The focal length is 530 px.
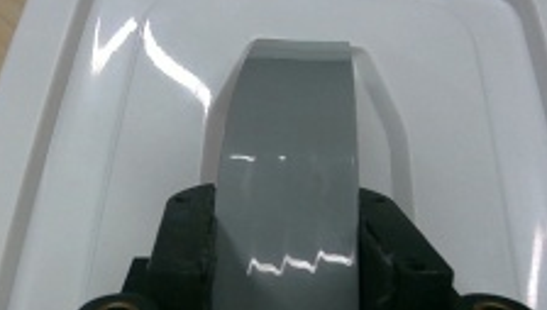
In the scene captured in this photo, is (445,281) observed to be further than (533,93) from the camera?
No

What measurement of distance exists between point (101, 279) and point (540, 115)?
0.424ft

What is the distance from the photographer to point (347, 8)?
178 millimetres

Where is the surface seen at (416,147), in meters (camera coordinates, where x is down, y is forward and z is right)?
(-0.002, 0.152, 0.039)

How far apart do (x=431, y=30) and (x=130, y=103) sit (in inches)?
3.84

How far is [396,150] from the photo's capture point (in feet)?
0.494

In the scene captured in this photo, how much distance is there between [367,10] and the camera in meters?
0.178

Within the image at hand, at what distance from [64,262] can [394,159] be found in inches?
3.52

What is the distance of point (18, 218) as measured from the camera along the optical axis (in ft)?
0.382

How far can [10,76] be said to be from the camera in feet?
0.479

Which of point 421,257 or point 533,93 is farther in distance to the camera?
point 533,93

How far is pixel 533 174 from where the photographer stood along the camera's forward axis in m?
0.146

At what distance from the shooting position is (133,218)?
0.125 metres

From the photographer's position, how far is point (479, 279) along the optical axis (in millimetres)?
127

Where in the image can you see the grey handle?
[286, 145]

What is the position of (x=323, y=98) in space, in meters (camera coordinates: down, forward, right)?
(-0.011, 0.105, 0.009)

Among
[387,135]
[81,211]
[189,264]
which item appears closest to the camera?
[189,264]

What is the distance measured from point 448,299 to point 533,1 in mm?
135
